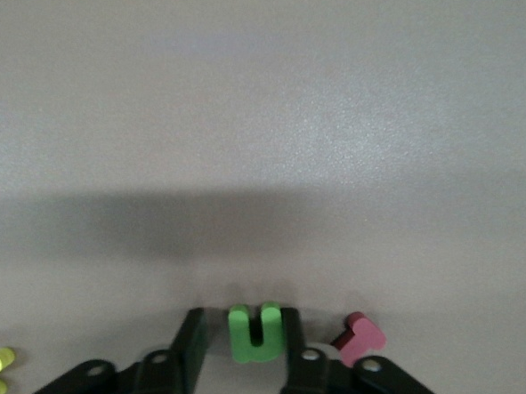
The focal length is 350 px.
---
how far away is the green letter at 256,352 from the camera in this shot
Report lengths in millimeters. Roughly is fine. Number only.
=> 148
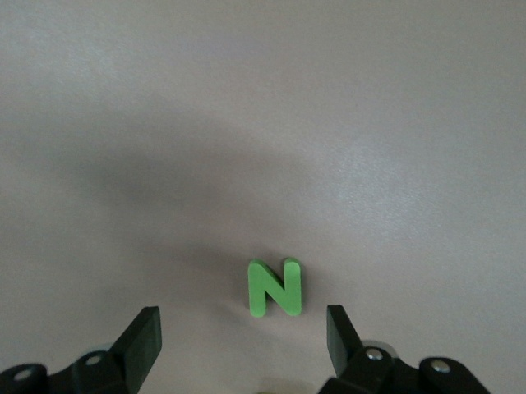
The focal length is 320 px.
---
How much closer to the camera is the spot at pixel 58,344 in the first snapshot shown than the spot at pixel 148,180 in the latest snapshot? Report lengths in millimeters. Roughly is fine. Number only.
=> 27
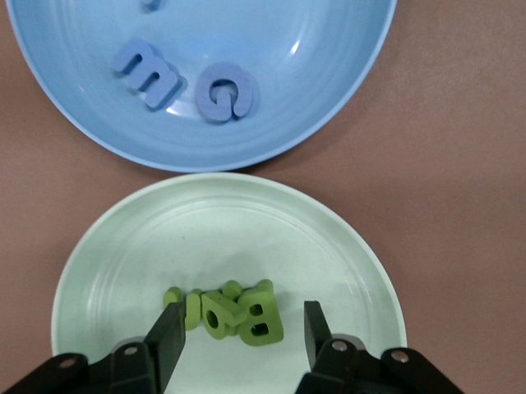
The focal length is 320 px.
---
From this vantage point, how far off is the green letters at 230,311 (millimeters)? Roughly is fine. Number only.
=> 175
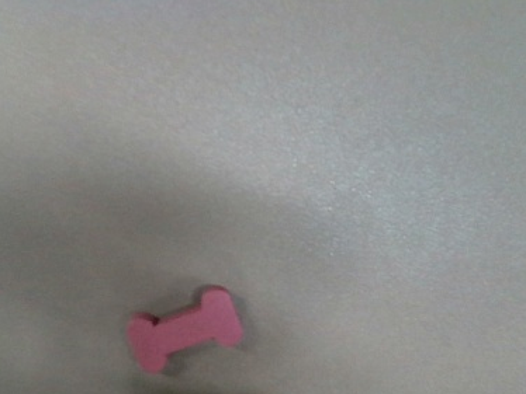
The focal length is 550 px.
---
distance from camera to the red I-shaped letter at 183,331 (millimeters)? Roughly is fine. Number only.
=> 150
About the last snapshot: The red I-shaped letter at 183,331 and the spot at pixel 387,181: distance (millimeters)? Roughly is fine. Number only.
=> 73
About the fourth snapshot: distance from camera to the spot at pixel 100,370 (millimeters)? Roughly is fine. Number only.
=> 154
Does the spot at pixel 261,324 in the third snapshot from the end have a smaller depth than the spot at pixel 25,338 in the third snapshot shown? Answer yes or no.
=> yes
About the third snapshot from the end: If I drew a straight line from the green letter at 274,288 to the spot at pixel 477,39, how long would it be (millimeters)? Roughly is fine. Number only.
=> 177
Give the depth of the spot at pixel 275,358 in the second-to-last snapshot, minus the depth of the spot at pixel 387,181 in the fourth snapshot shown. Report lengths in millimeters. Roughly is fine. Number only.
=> 36
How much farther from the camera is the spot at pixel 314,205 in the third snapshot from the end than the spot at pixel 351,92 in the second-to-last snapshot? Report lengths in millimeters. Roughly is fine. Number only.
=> 28
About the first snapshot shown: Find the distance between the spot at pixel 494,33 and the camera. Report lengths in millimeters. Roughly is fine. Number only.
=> 145
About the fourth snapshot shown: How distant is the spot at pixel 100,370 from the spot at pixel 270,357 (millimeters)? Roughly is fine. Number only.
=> 51
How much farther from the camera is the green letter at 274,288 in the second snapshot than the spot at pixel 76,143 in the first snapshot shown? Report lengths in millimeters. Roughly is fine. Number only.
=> 29
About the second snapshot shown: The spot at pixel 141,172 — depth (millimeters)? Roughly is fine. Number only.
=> 181
